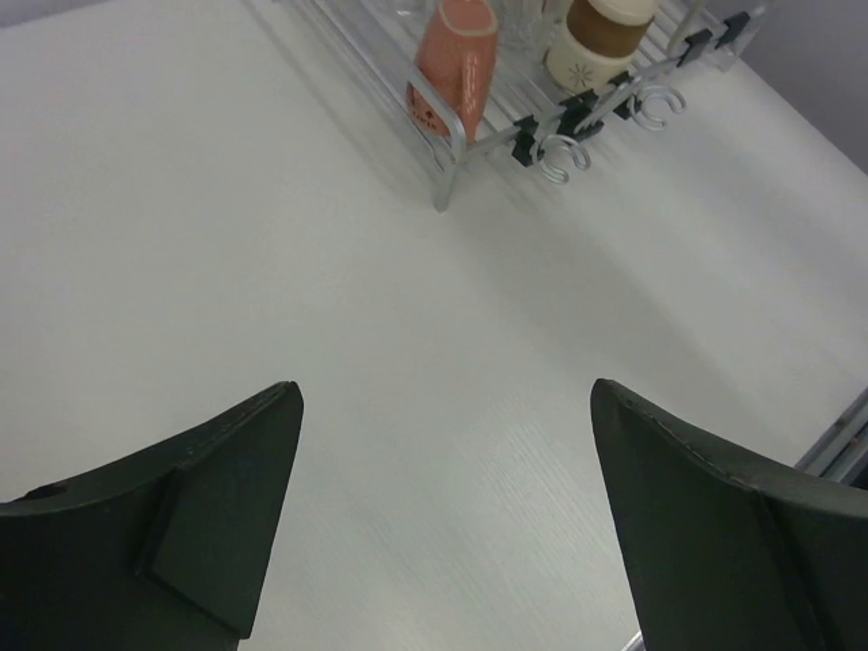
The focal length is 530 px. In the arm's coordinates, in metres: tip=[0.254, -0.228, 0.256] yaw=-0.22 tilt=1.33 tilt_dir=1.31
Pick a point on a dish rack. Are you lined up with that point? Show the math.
Dish rack: pixel (535, 118)
Going straight down, the gripper lands at: (389, 506)
Gap right in the image ≈ 0.101 m
Gap up in the image ≈ 0.296 m
Image right, in the arm's axes = (cos(yaw), sin(yaw)) = (cos(-0.22), sin(-0.22)) = (0.976, -0.218)
Image up, in the arm's axes = (-sin(yaw), cos(yaw)) = (0.218, 0.976)
Move = gap right × image right + gap up × image up = 0.101 × (0.976, -0.218) + 0.296 × (0.218, 0.976) = (0.163, 0.267) m
Goal = tip + move = (0.254, -0.228) + (0.163, 0.267) = (0.417, 0.039) m
Length of the move = √(0.163² + 0.267²) = 0.313 m
Lined up (within 0.02 m)? 0.313 ≥ 0.02, so no
